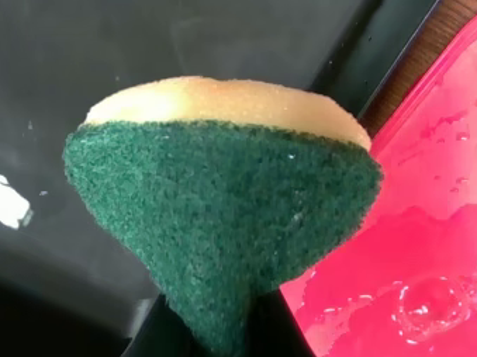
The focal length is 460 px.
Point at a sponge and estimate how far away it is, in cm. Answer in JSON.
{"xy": [223, 208], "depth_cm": 7.1}
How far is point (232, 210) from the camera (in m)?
0.071
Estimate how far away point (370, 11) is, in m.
0.174
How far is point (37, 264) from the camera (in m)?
0.208
